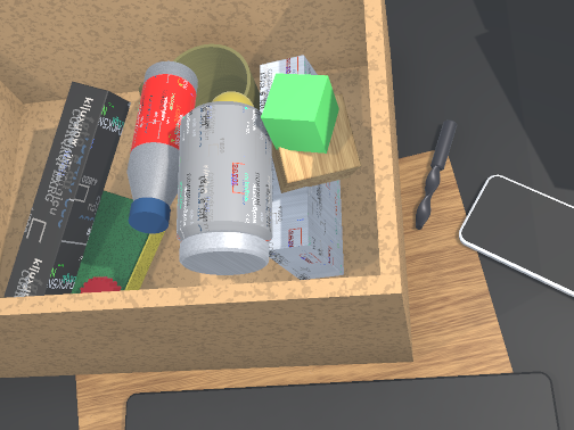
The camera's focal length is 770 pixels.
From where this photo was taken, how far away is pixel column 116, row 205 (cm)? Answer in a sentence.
The distance from the camera to pixel column 116, row 205 is 70.6 centimeters.
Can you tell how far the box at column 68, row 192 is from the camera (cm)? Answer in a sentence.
The distance from the camera to the box at column 68, row 192 is 64.4 centimeters.
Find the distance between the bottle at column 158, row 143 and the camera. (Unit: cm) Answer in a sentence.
The distance between the lens and the bottle at column 158, row 143 is 58.3 centimeters.
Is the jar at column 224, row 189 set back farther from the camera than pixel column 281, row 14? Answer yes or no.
No
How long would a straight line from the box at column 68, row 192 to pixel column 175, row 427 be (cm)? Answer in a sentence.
The 3D distance between the box at column 68, row 192 and pixel column 175, row 427 comes to 21.8 centimeters.
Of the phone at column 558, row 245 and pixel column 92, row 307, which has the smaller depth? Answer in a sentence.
In this photo, of the phone at column 558, row 245 and pixel column 92, row 307, the one closer to the camera is pixel column 92, row 307.
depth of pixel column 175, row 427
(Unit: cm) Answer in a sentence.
The scene depth at pixel column 175, row 427 is 64.9 centimeters.
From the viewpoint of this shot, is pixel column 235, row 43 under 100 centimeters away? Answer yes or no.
Yes
